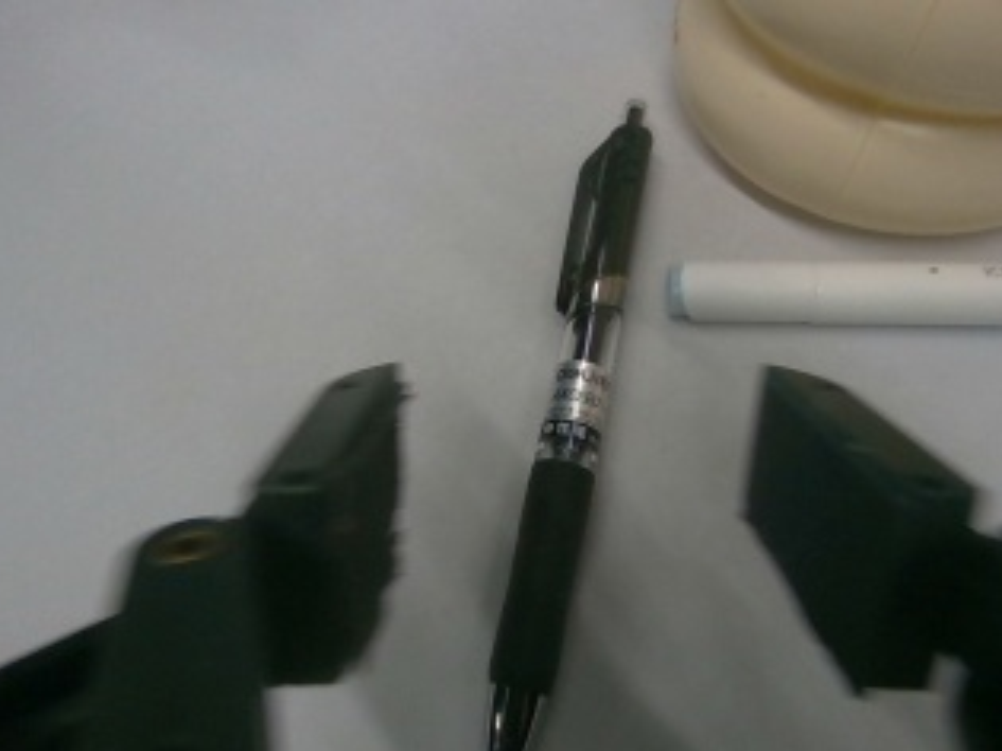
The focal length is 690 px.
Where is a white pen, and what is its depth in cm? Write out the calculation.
Position in the image: (777, 291)
Opposite edges: (925, 262), (925, 322)
Span in the image = 322 − 262 = 60 px
Real span ≈ 1.2 cm
Distance = focal length × real span / span in the image = 690 × 1.2 / 60 = 13.8 cm
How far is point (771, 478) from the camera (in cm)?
9.2
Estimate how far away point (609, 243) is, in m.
0.148
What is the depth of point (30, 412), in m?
0.152
